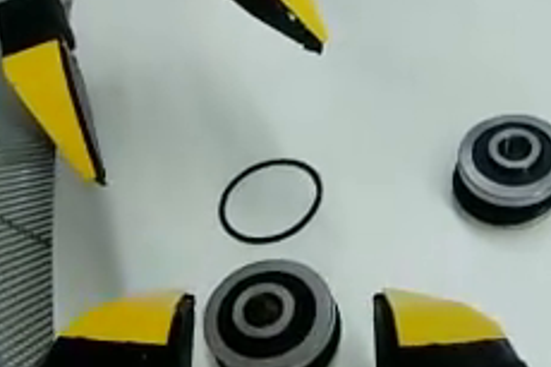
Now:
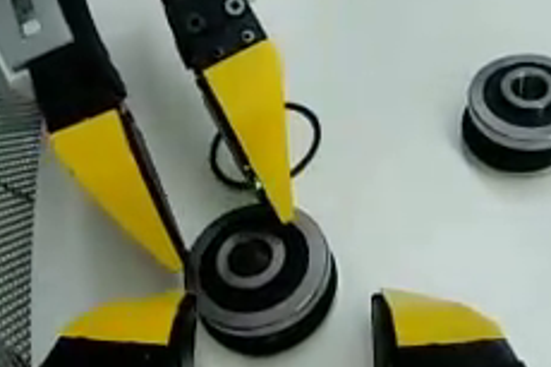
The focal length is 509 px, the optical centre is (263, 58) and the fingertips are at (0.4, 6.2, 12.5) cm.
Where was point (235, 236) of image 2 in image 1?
[249, 290]
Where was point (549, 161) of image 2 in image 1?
[534, 214]
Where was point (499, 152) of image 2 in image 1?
[487, 208]
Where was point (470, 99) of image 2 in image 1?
[460, 158]
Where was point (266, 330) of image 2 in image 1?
out of view
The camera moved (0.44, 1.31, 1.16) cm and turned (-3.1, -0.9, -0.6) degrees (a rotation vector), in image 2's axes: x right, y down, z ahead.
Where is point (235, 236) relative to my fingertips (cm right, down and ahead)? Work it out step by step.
Match in image 1: (249, 290)
Lens distortion: too large to triangulate
Estimated depth ≈ 13.5 cm
Right of the camera ≈ -0.8 cm
Down from the camera ≈ 4.9 cm
From the fingertips = (right, down, depth) − fingertips = (-0.8, 4.9, 13.5) − (0.4, 6.2, 12.5) = (-1.2, -1.3, 1.0) cm
If I closed now, would that point be between the fingertips? maybe
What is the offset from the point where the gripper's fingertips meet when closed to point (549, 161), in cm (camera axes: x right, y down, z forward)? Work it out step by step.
Match in image 1: (534, 214)
Lens distortion: too large to triangulate
Estimated depth ≈ 13.7 cm
Right of the camera ≈ 8.8 cm
Down from the camera ≈ 3.2 cm
From the fingertips = (right, down, depth) − fingertips = (8.8, 3.2, 13.7) − (0.4, 6.2, 12.5) = (8.4, -3.0, 1.2) cm
If I closed now, would that point be between the fingertips? no
